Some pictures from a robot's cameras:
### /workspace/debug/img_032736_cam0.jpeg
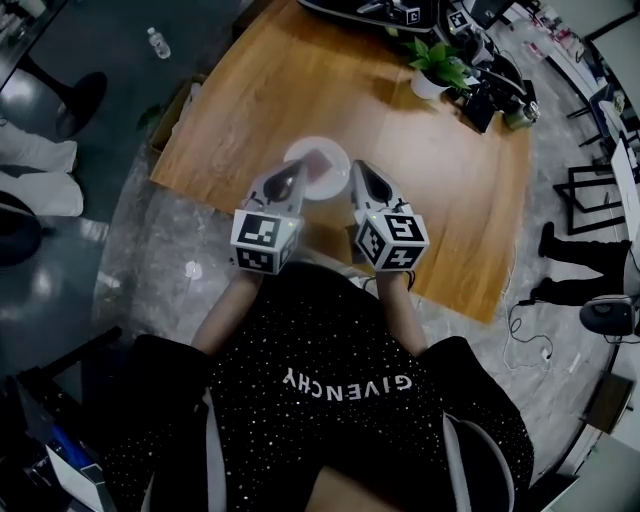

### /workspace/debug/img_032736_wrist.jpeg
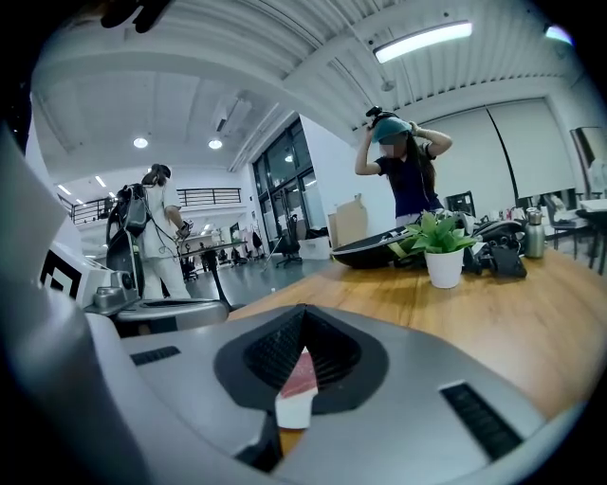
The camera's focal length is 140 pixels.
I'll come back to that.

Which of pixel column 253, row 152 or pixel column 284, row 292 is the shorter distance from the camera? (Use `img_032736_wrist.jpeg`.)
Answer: pixel column 284, row 292
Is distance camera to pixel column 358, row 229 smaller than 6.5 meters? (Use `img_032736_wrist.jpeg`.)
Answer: Yes.
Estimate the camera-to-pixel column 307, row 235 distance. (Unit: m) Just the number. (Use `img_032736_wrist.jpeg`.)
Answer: 3.75
